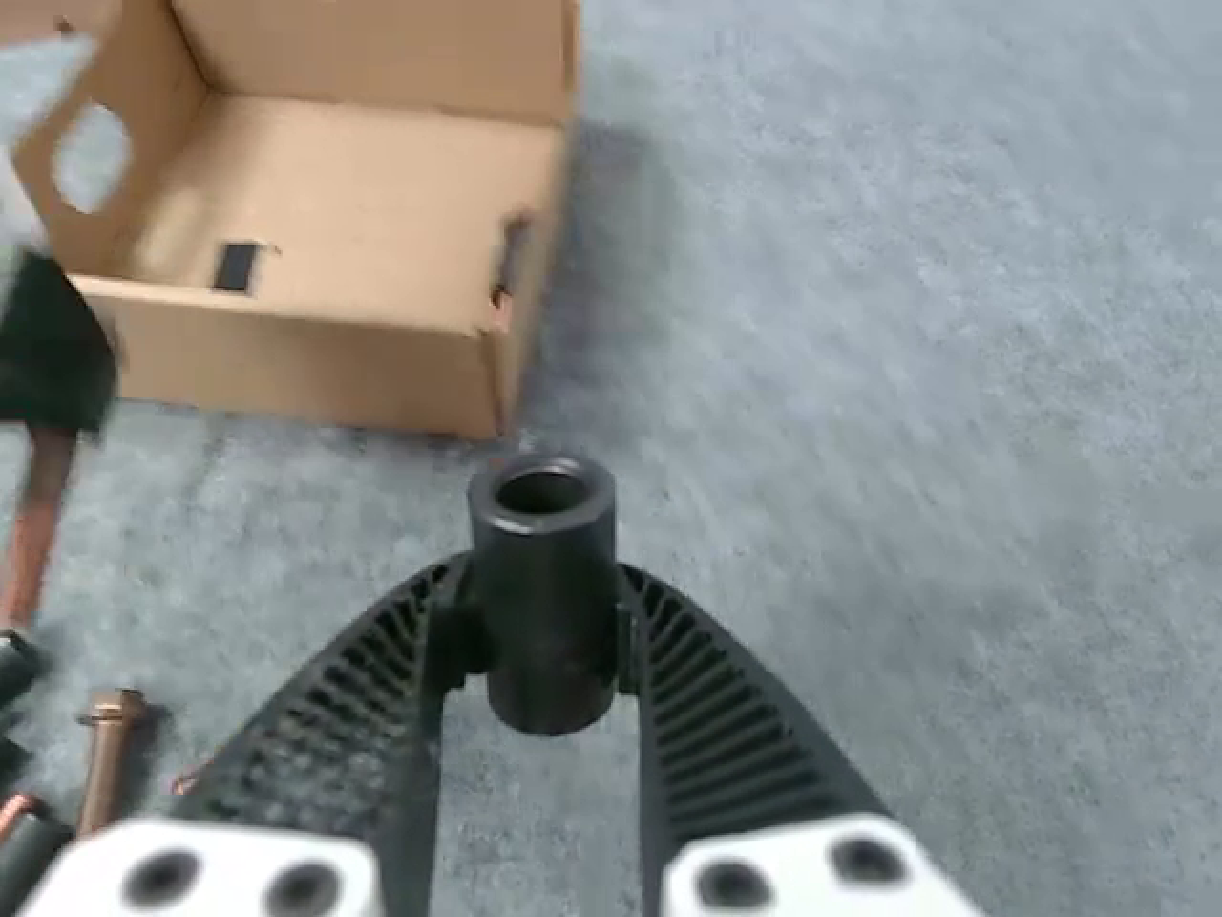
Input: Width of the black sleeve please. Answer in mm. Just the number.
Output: 21
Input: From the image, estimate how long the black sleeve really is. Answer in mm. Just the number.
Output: 42
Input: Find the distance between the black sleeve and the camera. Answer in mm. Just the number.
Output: 115
